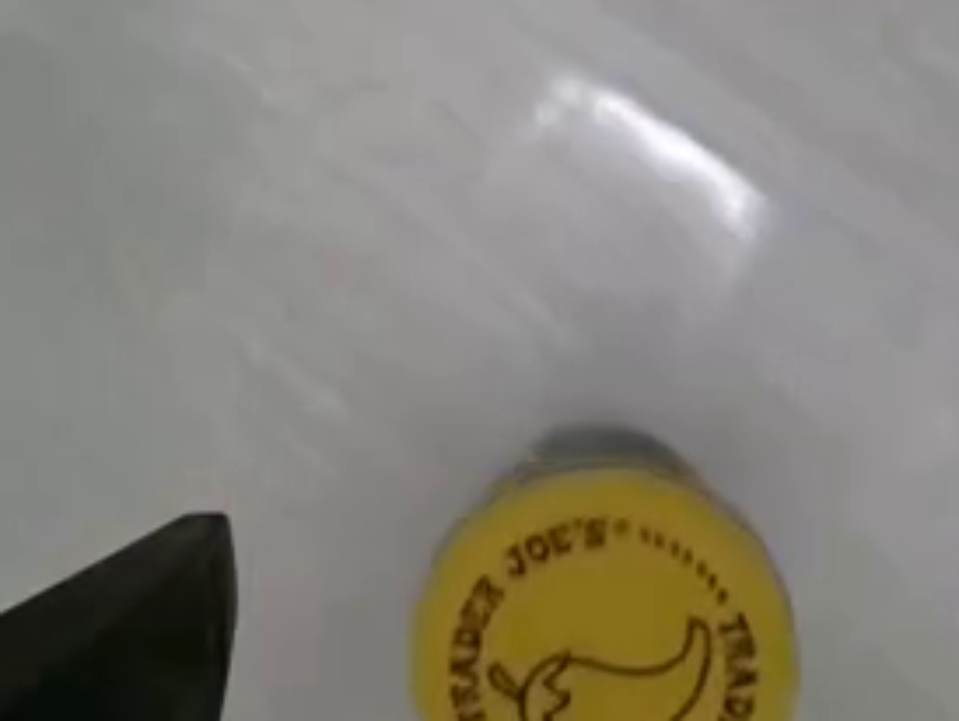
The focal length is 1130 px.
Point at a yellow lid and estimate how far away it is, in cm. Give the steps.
Position in the image: (607, 642)
Endpoints: (414, 665), (796, 665)
Size in pixels = 796 - 414 = 382 px
Real size ≈ 4.5 cm
Depth = focal length * real size / size in pixels = 1130 * 4.5 / 382 = 13.3 cm
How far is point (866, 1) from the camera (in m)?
0.236
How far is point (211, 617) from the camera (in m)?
0.097
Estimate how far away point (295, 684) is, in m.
0.250
